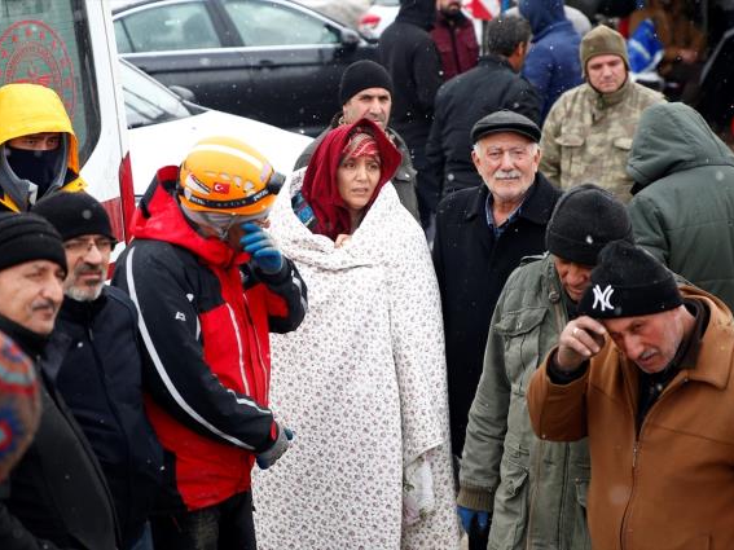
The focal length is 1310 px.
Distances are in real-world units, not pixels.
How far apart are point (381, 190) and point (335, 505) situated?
1.19 meters

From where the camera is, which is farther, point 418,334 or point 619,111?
point 619,111

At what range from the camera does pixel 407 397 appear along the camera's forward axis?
4723mm

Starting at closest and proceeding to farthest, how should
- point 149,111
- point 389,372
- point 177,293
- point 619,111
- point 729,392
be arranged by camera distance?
1. point 729,392
2. point 177,293
3. point 389,372
4. point 619,111
5. point 149,111

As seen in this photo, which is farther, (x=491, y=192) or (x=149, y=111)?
(x=149, y=111)

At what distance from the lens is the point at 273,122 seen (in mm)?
11912

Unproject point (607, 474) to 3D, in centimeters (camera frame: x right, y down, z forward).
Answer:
(66, 54, 356)

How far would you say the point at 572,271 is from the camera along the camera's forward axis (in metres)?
3.84

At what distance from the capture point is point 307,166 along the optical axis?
16.6 feet

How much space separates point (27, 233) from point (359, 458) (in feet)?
6.61

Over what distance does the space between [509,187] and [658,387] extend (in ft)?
5.07

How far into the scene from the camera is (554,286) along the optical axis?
13.2ft

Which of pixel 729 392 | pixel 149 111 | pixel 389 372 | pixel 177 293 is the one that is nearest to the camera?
pixel 729 392

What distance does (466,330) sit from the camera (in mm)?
4919

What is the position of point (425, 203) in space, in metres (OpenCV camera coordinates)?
(0.43, -0.52, 9.55)

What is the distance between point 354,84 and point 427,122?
326 centimetres

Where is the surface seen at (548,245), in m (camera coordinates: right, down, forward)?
(0.53, -0.09, 3.85)

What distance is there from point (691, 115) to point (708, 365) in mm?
1909

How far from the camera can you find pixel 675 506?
3.38 meters

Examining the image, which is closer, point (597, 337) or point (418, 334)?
point (597, 337)

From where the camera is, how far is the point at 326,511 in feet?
15.9

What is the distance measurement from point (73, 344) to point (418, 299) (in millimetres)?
1610

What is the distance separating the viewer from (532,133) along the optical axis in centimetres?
486
